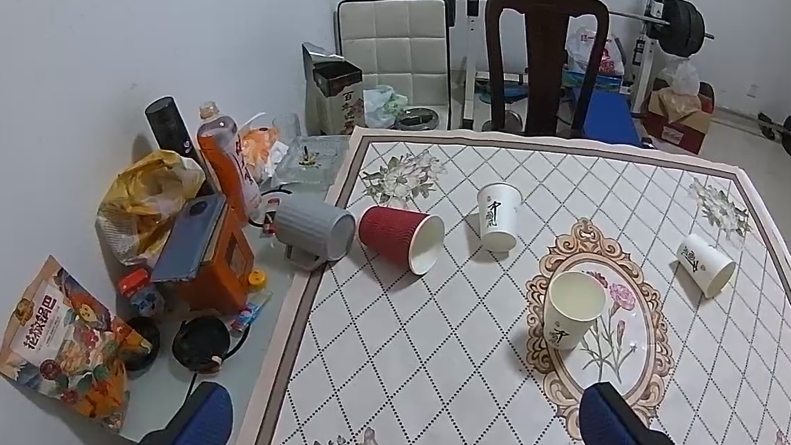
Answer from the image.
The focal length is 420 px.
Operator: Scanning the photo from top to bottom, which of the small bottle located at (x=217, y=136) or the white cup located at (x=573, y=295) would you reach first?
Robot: the small bottle
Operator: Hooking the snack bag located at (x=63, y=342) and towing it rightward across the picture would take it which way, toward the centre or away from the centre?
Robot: toward the centre
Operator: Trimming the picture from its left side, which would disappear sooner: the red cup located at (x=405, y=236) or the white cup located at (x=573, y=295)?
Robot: the red cup
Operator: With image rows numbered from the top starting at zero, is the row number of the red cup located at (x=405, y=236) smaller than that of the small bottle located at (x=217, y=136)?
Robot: no
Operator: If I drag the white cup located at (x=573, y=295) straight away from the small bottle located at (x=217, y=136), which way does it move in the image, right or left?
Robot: right
